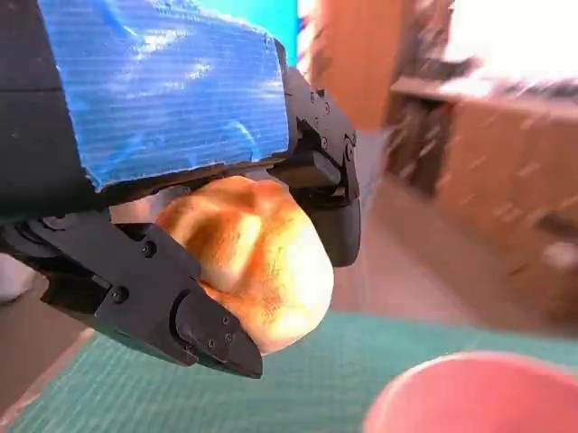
(1) If you measured straight from the spot at pixel <536, 329> to the spot at pixel <465, 148> with a ruler, what would you get, in centimeters? Round it.
Solution: about 125 centimeters
(2) distance from the spot at pixel <340, 355> to the spot at pixel <537, 347>, in centimeters? Round it.
Solution: about 22 centimeters
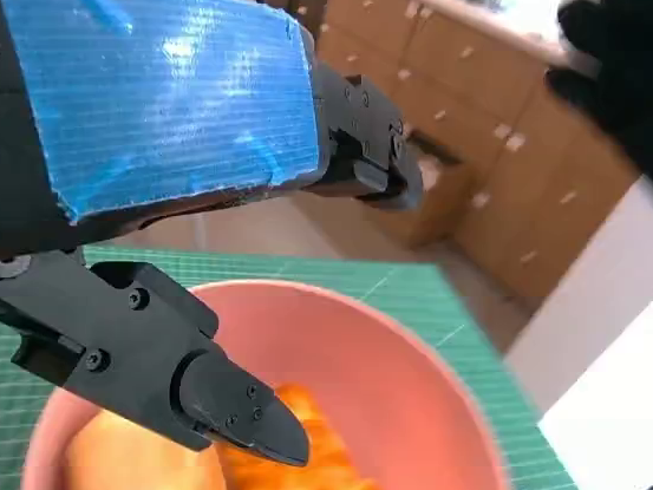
(3) If you measured straight from the spot at pixel <568, 242> to the spot at pixel <259, 223> with a ruler, what would you get, in centimeters? Round it.
Solution: about 110 centimeters
(4) distance from the spot at pixel <358, 318> to the spot at pixel <573, 308>, in centimeters? Round it.
Solution: about 78 centimeters
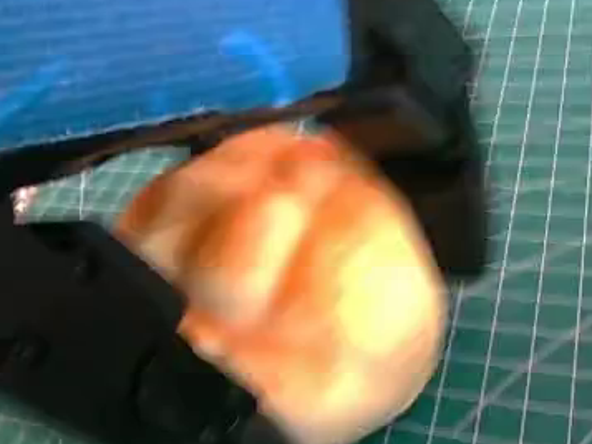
(5) If you measured straight from the spot at pixel <456, 287> to the spot at pixel <526, 193> with a ruler, what would you get, in centimeters? Round it.
Solution: about 4 centimeters
(6) distance from the spot at pixel <277, 280> to the spot at pixel <87, 199>, in centimeters? Round it.
Solution: about 13 centimeters
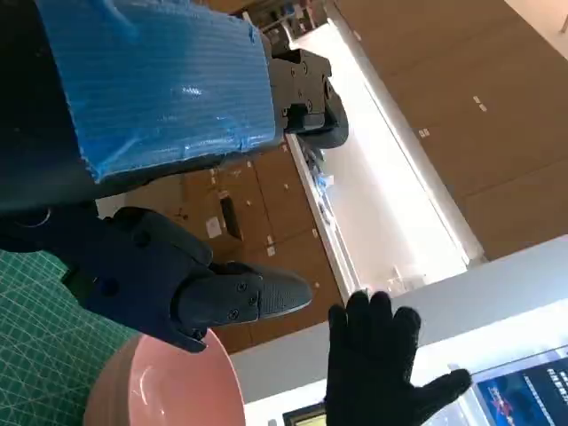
(7) If you measured straight from the spot at pixel <79, 359> to the spot at pixel <68, 320> with a ruler, what would you get, in centimeters? Round it.
Solution: about 4 centimeters
(8) distance from the spot at pixel <311, 404> to the spot at pixel <430, 259>, in centimeters? Round it.
Solution: about 116 centimeters
